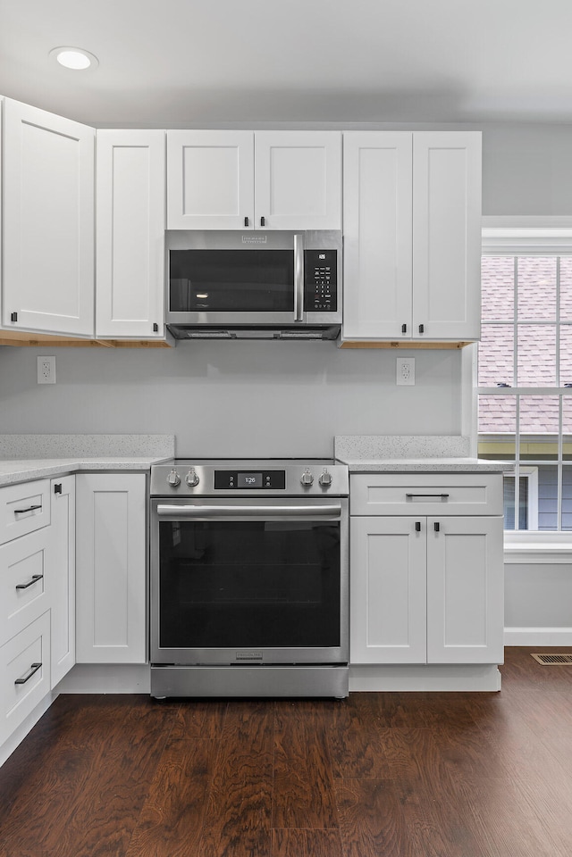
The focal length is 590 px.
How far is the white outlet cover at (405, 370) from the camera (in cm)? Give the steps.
Opposite edges: (405, 357), (405, 386)
Real size ≈ 14.1 cm
Size in pixels = 386 − 357 = 29 px
Distance from the camera = focal length × real size / size in pixels = 590 × 14.1 / 29 = 286.9 cm
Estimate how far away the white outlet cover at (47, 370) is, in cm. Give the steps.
Opposite edges: (46, 356), (46, 385)
Real size ≈ 14.1 cm
Size in pixels = 385 − 356 = 29 px
Distance from the camera = focal length × real size / size in pixels = 590 × 14.1 / 29 = 286.9 cm
